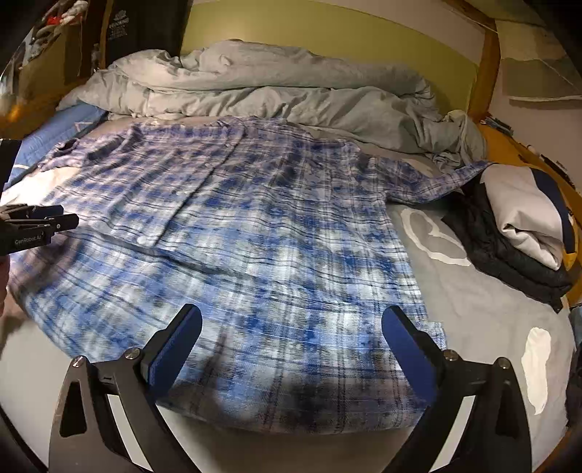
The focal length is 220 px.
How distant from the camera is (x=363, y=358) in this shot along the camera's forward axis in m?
0.143

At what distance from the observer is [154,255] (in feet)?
0.626

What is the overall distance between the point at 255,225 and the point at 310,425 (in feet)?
0.642

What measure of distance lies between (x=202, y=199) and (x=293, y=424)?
260 mm

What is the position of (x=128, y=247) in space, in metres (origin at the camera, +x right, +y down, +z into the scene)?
(-0.168, 0.005, 0.192)

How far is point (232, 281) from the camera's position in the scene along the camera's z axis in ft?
0.599

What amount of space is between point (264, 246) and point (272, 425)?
15.9 centimetres

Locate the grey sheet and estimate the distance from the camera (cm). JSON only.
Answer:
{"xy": [473, 309], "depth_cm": 18.7}

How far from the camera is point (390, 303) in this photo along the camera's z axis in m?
0.184

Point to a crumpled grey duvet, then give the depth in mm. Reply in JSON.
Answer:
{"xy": [273, 91], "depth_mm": 531}

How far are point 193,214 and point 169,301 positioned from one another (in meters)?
0.120

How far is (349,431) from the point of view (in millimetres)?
101

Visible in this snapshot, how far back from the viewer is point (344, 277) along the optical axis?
20.7 centimetres

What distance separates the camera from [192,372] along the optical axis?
0.119 m

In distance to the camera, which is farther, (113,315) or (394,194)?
(394,194)

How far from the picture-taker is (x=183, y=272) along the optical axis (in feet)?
0.599

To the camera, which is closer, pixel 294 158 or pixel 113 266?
pixel 113 266

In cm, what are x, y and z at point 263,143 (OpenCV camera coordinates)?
(-5.2, -21.1, 43.8)
